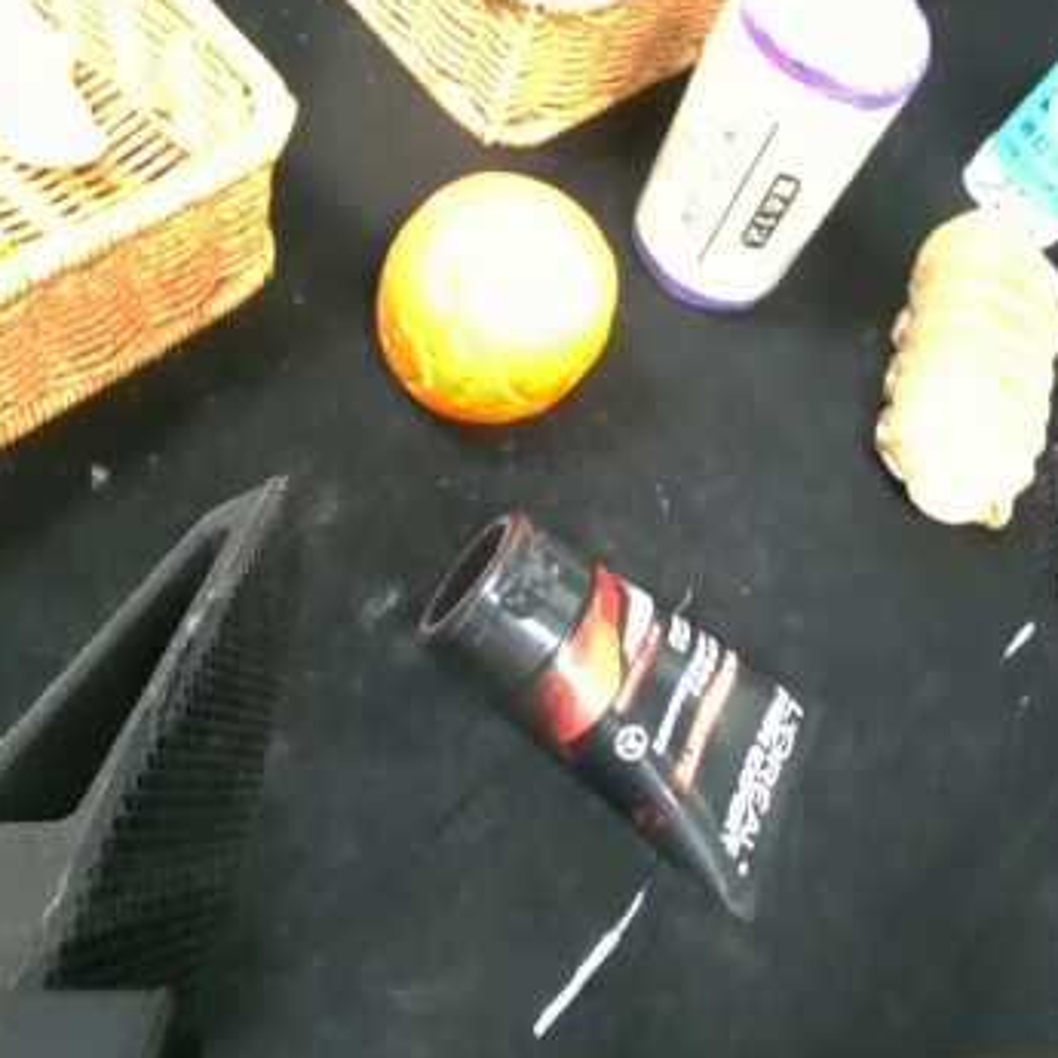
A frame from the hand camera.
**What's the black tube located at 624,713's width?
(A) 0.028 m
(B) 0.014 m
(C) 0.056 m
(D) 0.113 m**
C

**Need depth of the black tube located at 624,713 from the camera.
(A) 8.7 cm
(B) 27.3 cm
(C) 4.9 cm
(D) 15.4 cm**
B

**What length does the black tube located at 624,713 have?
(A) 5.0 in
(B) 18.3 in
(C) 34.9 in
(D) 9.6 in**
A

